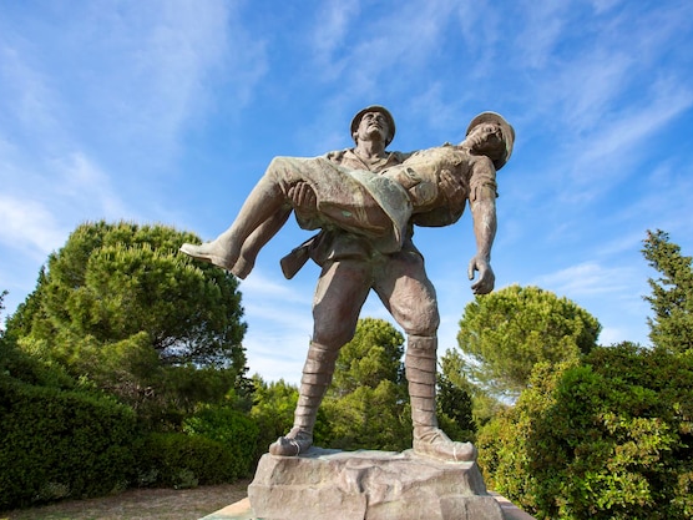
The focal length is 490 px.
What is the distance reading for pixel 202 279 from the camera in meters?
11.6

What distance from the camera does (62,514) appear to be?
22.3ft

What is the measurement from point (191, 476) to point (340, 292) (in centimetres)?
794

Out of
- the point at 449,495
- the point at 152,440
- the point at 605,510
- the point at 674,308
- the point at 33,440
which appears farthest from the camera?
the point at 674,308

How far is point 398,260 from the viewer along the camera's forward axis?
284 cm

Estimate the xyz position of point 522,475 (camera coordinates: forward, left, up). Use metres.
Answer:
(5.69, -2.08, -2.54)

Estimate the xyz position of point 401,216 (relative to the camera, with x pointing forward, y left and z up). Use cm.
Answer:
(264, -30, 24)

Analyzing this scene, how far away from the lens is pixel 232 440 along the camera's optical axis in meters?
10.3

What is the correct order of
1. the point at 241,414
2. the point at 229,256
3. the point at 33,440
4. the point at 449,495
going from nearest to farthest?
1. the point at 449,495
2. the point at 229,256
3. the point at 33,440
4. the point at 241,414

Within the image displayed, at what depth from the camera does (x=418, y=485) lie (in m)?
2.18

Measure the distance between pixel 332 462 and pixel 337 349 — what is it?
67 cm

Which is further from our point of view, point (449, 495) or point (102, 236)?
point (102, 236)

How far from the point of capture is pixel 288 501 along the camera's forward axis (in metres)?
2.25

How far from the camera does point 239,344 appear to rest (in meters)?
12.7

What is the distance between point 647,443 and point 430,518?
3.22 m

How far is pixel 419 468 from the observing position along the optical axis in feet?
7.55

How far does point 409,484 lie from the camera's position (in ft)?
7.16

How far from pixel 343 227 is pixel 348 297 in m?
0.41

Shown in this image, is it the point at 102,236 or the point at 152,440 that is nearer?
the point at 152,440

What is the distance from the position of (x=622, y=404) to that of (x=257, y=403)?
11529mm

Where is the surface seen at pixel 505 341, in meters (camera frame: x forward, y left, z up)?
(14.26, -4.69, -2.39)

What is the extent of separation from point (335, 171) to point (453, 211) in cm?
84

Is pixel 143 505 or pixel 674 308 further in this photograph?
pixel 674 308
